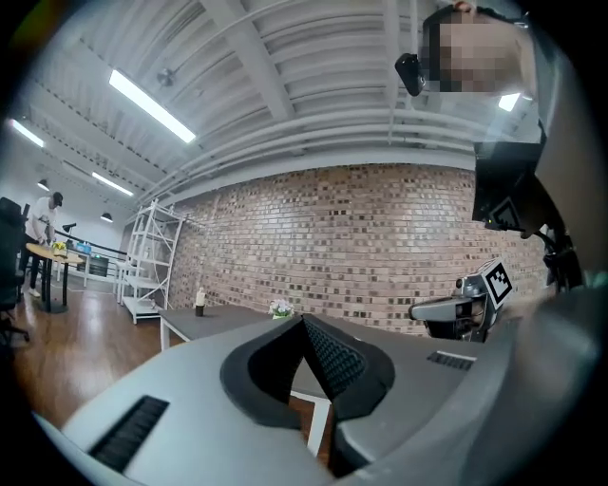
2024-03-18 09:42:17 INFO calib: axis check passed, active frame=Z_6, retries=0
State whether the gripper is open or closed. The gripper's jaws are open, with a gap between them, though their far tips come close together.
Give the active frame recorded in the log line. Z_6
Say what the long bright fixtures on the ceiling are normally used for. Lighting the room
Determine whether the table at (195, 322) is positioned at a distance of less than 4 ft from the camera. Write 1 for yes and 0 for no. 1
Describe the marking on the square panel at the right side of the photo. A black-and-white fiducial marker pattern
